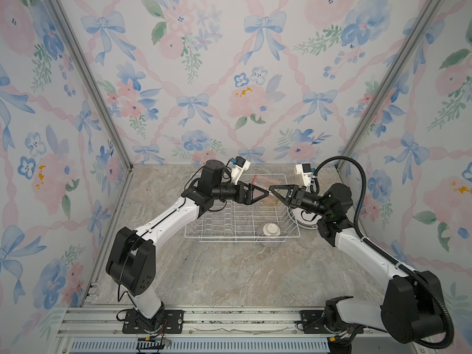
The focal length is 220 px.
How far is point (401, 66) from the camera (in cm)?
82.5
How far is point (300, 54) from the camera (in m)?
0.84
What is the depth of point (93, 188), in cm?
90.5
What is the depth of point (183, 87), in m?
0.93
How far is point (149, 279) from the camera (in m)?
0.49
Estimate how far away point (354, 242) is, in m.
0.55
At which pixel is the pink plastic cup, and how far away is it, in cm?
(262, 181), 116.6 cm
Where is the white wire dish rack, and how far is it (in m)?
(270, 215), 1.027 m
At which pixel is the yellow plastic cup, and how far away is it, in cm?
(274, 202), 70.9 cm
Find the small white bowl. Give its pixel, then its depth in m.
(270, 229), 0.902 m
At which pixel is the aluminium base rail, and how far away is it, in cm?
(79, 322), 76.7 cm
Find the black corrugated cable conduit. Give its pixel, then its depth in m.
(401, 266), 0.455 m
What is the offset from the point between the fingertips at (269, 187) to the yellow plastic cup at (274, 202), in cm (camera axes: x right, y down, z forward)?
1.3, 4.7, -0.9
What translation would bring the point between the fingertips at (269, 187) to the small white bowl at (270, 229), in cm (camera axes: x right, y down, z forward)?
4.3, 17.0, 18.4
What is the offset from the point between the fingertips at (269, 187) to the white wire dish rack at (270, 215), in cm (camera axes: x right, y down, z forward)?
6.9, 13.0, 31.0
